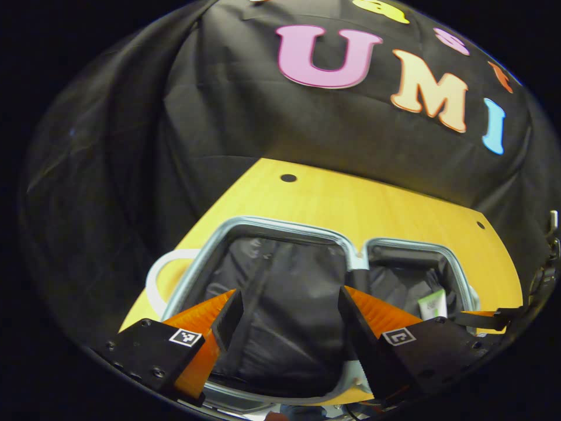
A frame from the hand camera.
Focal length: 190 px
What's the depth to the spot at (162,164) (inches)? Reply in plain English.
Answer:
Looking through the camera, the spot at (162,164) is about 23 inches away.
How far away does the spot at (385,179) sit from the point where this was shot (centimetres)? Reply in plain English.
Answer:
The camera is separated from the spot at (385,179) by 60 centimetres.
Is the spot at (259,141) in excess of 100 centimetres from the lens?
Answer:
no
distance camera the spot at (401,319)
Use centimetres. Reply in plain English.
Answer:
In camera coordinates, the spot at (401,319) has a depth of 7 centimetres.
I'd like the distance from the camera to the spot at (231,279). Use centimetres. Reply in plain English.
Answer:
In camera coordinates, the spot at (231,279) has a depth of 26 centimetres.
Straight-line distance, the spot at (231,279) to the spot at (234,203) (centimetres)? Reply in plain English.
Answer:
The real-world distance between the spot at (231,279) and the spot at (234,203) is approximately 25 centimetres.
